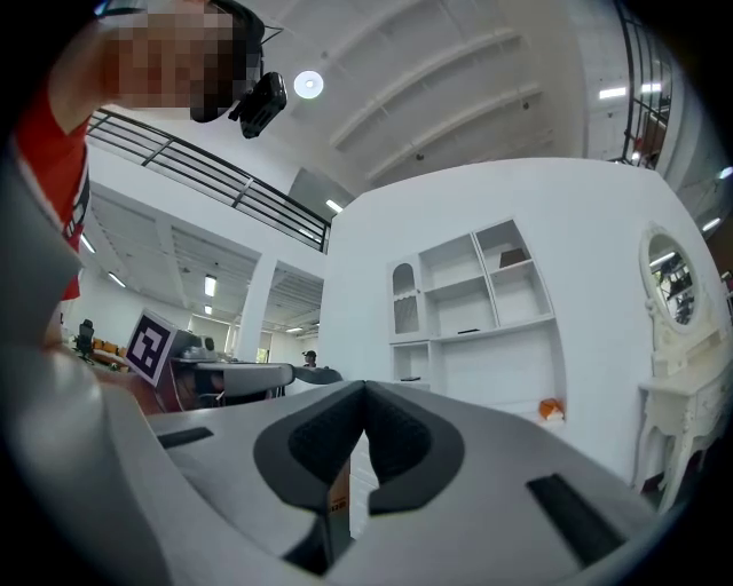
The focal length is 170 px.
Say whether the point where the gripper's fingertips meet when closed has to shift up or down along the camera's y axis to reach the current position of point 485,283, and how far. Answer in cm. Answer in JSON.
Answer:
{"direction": "up", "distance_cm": 10.5}

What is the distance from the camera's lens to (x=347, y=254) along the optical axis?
90.40 inches

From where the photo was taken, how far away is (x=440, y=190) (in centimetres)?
158.0

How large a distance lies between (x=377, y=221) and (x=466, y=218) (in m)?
1.13

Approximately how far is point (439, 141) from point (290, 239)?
12.779ft

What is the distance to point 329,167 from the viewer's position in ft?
9.67

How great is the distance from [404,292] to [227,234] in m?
2.01

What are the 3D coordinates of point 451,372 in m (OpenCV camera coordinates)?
(0.551, 0.531, 1.006)

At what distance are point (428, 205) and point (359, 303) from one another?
1.27 meters

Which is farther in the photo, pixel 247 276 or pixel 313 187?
pixel 313 187

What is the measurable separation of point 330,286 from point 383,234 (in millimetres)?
988

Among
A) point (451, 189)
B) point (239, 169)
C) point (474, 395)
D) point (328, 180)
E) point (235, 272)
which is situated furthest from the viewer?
point (328, 180)

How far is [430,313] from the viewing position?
3.515ft

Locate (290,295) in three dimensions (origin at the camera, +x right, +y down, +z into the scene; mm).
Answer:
(-1522, 83, 3233)

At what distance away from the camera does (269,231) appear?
1993 mm

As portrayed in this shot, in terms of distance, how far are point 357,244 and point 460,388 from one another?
1.92 meters

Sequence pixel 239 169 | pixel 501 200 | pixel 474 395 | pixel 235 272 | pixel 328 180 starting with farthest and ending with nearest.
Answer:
pixel 328 180
pixel 235 272
pixel 239 169
pixel 501 200
pixel 474 395

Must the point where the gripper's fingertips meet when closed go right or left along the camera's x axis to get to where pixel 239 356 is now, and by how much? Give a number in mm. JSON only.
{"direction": "left", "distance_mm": 1265}

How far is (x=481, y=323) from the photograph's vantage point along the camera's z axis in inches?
38.64

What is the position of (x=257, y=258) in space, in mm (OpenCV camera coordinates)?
(-1390, -424, 1939)

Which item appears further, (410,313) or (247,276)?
(247,276)

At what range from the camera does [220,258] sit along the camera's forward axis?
2.15m

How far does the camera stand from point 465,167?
4.770 ft

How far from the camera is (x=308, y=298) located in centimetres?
334.4

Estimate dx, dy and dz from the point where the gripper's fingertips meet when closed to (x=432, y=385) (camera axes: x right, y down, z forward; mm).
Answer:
(364, 464, 747)

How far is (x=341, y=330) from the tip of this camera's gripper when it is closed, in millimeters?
1816

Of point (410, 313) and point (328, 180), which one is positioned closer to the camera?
point (410, 313)
